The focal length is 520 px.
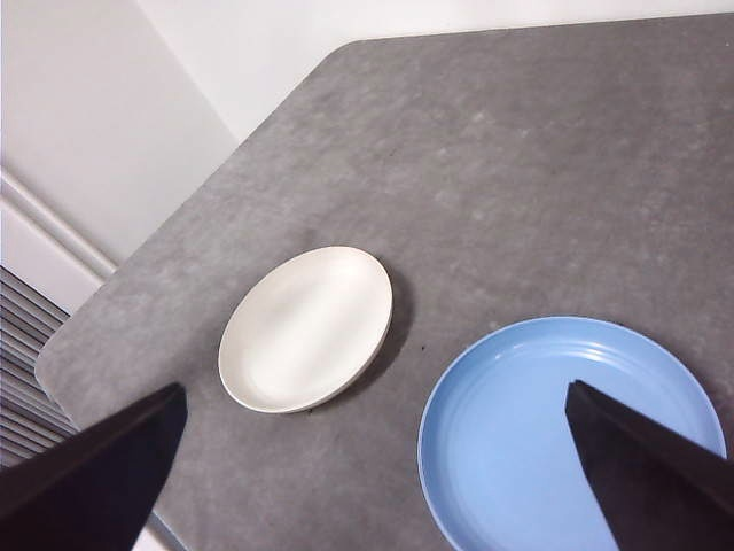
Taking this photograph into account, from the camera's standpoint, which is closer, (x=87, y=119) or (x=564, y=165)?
(x=564, y=165)

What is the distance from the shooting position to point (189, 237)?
76.6 centimetres

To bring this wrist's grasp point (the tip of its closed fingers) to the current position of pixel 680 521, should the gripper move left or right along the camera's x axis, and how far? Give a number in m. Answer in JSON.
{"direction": "right", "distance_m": 0.048}

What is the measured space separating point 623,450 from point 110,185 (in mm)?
1464

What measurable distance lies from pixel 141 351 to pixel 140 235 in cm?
89.4

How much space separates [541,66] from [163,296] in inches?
22.92

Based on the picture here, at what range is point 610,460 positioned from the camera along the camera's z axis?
10.3cm

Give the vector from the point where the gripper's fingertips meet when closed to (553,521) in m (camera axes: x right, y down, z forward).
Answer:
(0.115, 0.133, 0.218)

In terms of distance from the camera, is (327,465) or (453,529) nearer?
(453,529)

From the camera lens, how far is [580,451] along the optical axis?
115 mm

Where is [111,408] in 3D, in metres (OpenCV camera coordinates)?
(-0.306, 0.155, 0.601)

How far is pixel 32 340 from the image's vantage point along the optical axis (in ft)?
4.017

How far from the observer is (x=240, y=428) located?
506 mm

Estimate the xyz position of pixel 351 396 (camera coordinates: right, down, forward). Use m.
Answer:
(-0.023, 0.112, 0.473)

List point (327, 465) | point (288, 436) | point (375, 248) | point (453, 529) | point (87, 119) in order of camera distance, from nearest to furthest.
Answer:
1. point (453, 529)
2. point (327, 465)
3. point (288, 436)
4. point (375, 248)
5. point (87, 119)

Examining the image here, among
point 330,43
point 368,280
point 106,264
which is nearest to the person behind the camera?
point 368,280

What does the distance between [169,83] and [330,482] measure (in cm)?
126.0

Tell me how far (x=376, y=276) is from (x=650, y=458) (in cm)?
44.2

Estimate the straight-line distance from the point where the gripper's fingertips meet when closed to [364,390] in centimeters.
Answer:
35.6

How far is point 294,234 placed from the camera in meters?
0.666

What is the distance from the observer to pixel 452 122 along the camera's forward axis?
674 mm

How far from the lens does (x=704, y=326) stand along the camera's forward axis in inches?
15.12

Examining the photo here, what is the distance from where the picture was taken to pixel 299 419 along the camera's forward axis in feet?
1.581

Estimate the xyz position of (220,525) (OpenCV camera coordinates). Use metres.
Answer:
(-0.134, 0.216, 0.447)

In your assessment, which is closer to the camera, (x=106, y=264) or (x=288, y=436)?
(x=288, y=436)

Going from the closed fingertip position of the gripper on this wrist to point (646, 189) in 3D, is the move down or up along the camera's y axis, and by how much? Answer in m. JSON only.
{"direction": "up", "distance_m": 0.107}

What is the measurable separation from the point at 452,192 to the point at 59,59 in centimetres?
106.1
